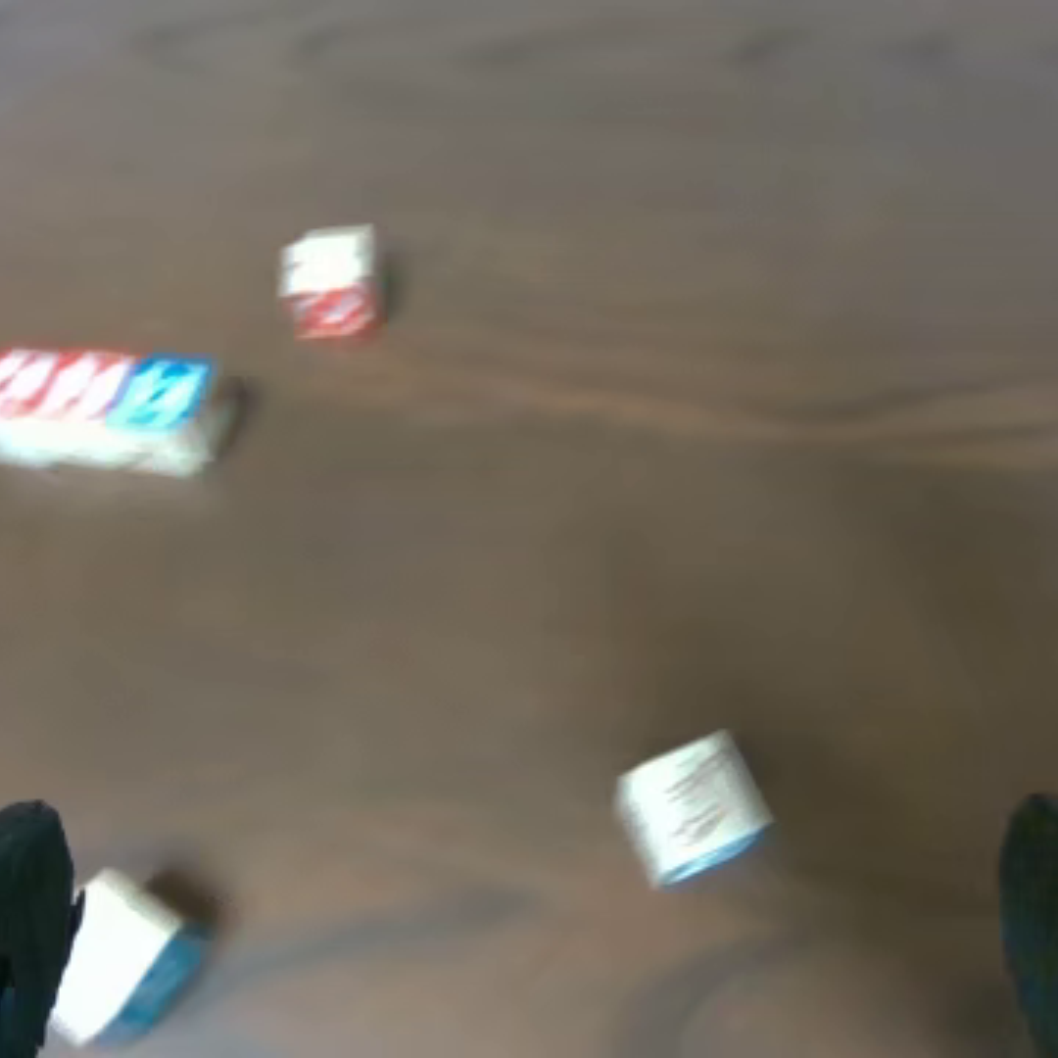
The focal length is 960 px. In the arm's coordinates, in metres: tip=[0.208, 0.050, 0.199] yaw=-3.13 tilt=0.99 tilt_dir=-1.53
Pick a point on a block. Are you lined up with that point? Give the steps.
Block: at (330, 280)
Where the gripper would land if lowered straight down: (559, 1039)
Error right in the image ≈ -0.089 m
Error up in the image ≈ 0.272 m
Image right, in the arm's axes = (cos(yaw), sin(yaw)) = (cos(-3.13), sin(-3.13)) = (-1.000, -0.012)
Image up, in the arm's axes = (-sin(yaw), cos(yaw)) = (0.012, -1.000)
Move = error right · image right + error up · image up = -0.089 · (-1.000, -0.012) + 0.272 · (0.012, -1.000) = (0.092, -0.271) m
Goal = tip + move = (0.208, 0.050) + (0.092, -0.271) = (0.300, -0.221) m
Length of the move = √(0.092² + (-0.271)²) = 0.286 m
Lined up (within 0.02 m)? 0.286 ≥ 0.02, so no
